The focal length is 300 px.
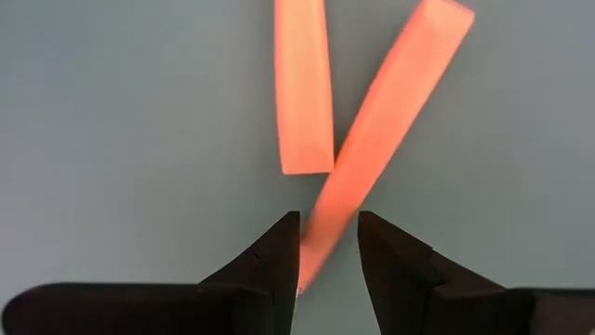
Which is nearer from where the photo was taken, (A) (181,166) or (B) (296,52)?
(B) (296,52)

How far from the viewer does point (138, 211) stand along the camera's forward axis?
4.93 inches

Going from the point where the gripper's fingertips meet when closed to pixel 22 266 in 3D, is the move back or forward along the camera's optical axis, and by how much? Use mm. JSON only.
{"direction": "forward", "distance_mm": 19}

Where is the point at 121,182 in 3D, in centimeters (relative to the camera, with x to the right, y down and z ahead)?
(-7.4, 0.5, 12.4)

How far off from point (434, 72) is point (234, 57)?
73 millimetres

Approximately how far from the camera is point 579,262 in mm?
124

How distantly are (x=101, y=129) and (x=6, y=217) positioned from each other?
2.24 inches

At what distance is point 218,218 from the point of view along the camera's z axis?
0.410 feet

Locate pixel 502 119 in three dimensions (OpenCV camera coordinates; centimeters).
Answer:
(8.0, -2.0, 11.8)

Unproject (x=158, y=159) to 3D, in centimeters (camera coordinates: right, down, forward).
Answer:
(-5.8, -0.4, 12.2)

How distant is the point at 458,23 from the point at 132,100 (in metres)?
0.122

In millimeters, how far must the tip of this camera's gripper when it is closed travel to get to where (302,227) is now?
18

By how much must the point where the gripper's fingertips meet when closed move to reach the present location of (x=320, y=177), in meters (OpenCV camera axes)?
(-0.002, -0.016, 0.013)

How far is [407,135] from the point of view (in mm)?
120

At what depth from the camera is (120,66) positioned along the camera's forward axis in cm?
11.8

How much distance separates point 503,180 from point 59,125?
18.2 centimetres

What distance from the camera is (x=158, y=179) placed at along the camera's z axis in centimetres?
12.3

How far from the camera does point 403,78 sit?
0.101 m

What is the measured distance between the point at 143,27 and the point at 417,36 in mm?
102

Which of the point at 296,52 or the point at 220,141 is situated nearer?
the point at 296,52

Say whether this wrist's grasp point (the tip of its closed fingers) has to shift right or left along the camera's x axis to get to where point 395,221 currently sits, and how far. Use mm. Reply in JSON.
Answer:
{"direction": "right", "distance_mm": 29}

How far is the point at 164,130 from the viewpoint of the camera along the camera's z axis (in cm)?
12.1

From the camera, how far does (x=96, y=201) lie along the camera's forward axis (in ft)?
0.410

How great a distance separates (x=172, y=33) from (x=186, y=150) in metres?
0.046
